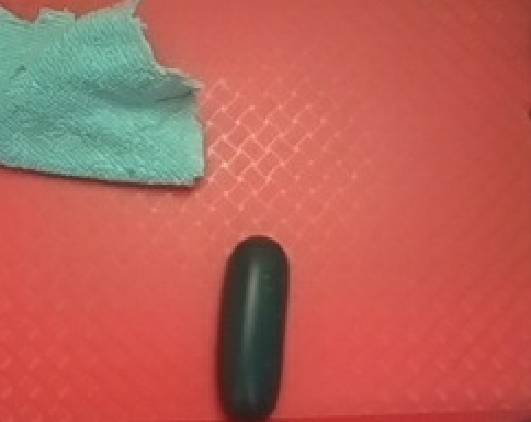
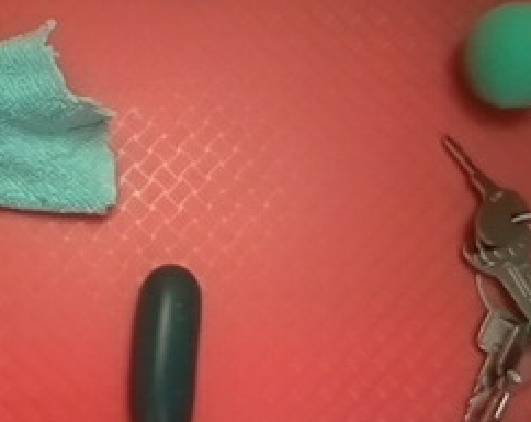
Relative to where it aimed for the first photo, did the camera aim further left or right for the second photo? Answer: right
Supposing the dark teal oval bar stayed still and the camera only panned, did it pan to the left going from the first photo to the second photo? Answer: no
